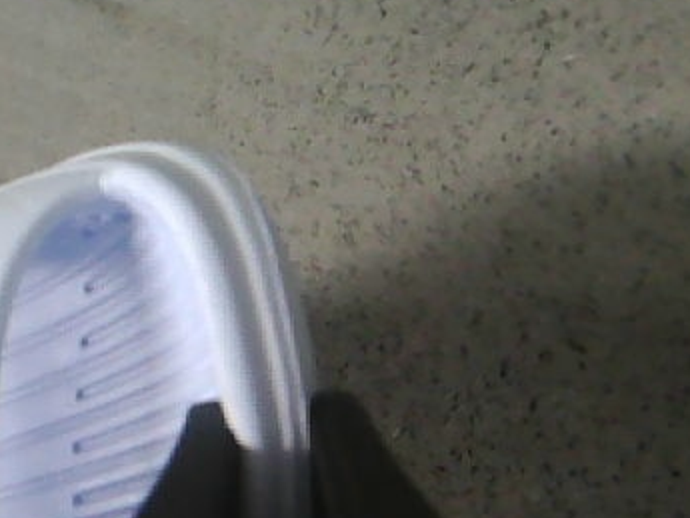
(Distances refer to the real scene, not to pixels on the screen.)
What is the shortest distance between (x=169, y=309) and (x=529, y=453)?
0.138 meters

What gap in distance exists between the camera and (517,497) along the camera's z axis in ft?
0.846

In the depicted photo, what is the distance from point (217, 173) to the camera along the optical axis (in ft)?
0.397

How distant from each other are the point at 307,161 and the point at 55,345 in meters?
0.224

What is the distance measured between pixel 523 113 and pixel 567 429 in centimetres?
9.3

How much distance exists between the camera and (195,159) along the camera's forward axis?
12.3cm

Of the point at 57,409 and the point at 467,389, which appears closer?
the point at 57,409

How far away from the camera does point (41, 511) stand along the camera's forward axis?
156mm

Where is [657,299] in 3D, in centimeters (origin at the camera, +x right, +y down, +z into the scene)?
(7.4, 0.9, 24.0)

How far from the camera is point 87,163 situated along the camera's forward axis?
0.437 feet

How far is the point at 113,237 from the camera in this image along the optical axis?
0.478 feet

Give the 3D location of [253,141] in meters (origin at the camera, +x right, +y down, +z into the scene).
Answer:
(-0.038, -0.049, 0.406)

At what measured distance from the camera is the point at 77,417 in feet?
0.514

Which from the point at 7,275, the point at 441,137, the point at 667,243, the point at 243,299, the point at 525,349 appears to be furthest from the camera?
the point at 441,137

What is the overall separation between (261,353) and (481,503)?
0.174 meters

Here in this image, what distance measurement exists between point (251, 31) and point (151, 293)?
0.302 metres

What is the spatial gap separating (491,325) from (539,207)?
35 millimetres

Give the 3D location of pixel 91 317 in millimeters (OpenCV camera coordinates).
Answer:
(-40, 9, 154)

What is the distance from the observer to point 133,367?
0.504 feet

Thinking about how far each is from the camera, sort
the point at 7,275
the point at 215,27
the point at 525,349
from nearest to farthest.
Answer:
1. the point at 7,275
2. the point at 525,349
3. the point at 215,27

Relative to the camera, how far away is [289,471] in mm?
99

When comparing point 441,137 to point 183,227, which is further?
point 441,137
